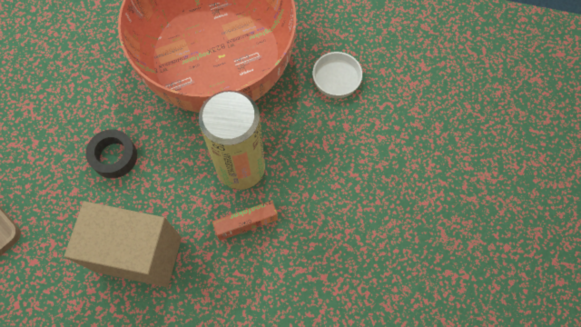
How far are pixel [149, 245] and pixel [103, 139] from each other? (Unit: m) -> 0.17 meters
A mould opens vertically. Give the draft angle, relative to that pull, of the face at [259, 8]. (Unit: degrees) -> 33 degrees
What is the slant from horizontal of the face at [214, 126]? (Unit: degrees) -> 0 degrees
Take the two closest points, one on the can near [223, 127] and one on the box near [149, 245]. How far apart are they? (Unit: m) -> 0.07 meters
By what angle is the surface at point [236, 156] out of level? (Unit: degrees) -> 90 degrees
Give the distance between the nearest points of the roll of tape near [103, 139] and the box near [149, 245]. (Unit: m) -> 0.05 meters
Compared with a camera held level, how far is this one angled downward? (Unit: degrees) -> 69 degrees
